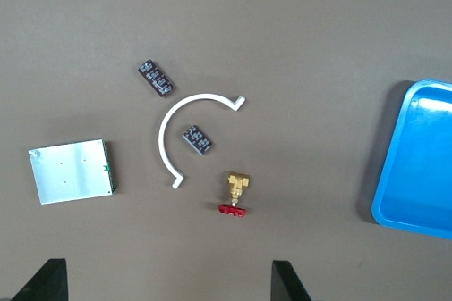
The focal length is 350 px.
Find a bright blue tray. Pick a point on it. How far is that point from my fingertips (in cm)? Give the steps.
Where the fingertips would meet: at (169, 279), depth ≈ 16.4 cm
Bright blue tray: at (425, 189), depth ≈ 63.1 cm
Forward = object depth − fingertip depth = 63.1 − 16.4 = 46.7 cm
Right of the fingertips ≈ 44.1 cm
Down from the fingertips ≈ 1.4 cm
Straight-line distance = √(forward² + right² + down²) = √(46.7² + 44.1² + 1.4²) = 64.2 cm
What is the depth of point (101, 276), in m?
0.666
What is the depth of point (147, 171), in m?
0.634
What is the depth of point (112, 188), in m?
0.607
